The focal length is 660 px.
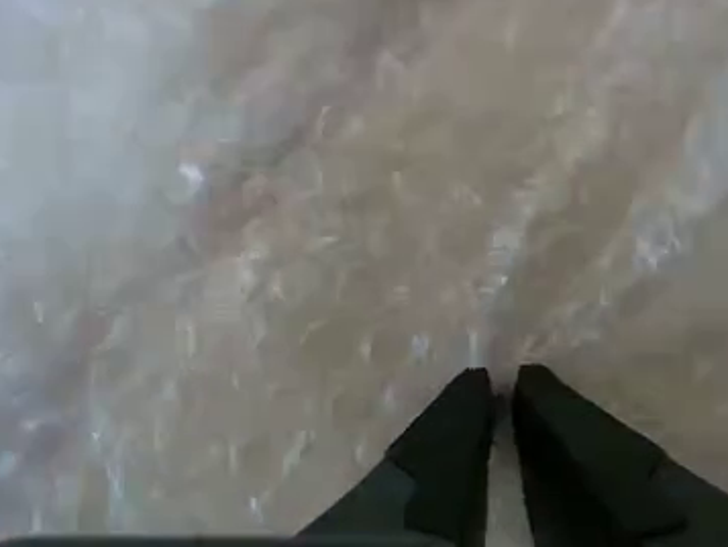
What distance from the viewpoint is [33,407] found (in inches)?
5.72

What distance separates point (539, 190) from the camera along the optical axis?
110 millimetres

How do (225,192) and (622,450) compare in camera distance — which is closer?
(622,450)

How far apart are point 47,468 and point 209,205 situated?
0.066m

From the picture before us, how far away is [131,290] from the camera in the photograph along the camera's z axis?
13.8 centimetres

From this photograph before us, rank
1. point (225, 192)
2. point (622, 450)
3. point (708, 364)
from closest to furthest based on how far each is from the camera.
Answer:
point (622, 450)
point (708, 364)
point (225, 192)

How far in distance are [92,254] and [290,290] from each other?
0.143 ft

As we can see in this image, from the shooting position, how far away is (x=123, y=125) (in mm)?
137

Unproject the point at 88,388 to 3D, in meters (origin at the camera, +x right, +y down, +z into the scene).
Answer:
(-0.056, 0.024, 0.142)

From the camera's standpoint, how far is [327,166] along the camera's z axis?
4.91 inches

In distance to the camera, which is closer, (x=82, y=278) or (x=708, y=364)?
(x=708, y=364)

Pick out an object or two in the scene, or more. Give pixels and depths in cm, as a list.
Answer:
- bubble wrap (294,217): 12.7 cm

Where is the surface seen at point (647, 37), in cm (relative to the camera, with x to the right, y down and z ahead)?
(4.7, -3.9, 10.5)

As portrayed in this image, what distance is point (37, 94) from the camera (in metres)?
0.142

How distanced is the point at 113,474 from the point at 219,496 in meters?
0.024

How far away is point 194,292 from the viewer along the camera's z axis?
13.3 cm

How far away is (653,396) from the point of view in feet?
0.340

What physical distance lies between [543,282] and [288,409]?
0.175 ft
